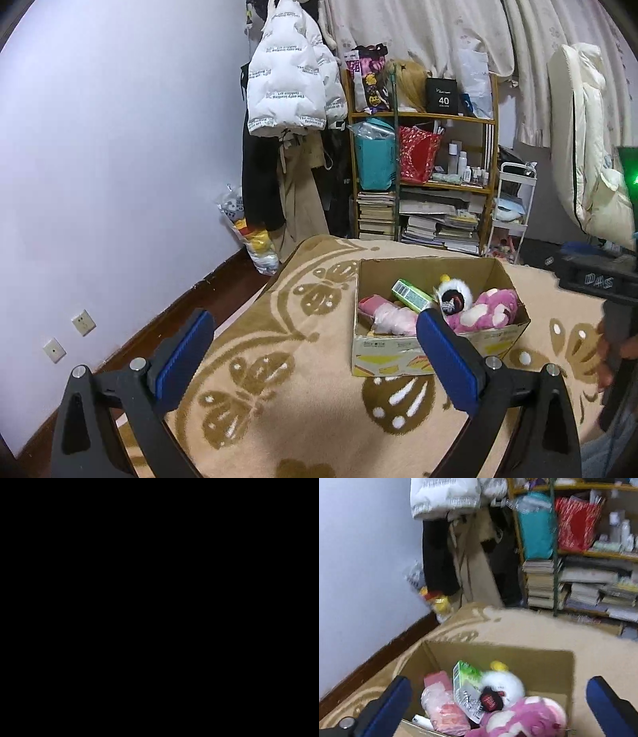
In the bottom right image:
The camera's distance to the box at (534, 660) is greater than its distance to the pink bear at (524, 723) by 11.0 centimetres.
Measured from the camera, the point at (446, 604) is 124.0 centimetres away.
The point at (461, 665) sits 31.7 centimetres from the camera.
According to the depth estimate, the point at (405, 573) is 118.5 centimetres from the camera.
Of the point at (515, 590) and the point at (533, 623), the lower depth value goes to the point at (533, 623).
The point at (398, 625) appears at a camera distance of 128.9 centimetres.
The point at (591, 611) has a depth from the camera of 98.9 centimetres.
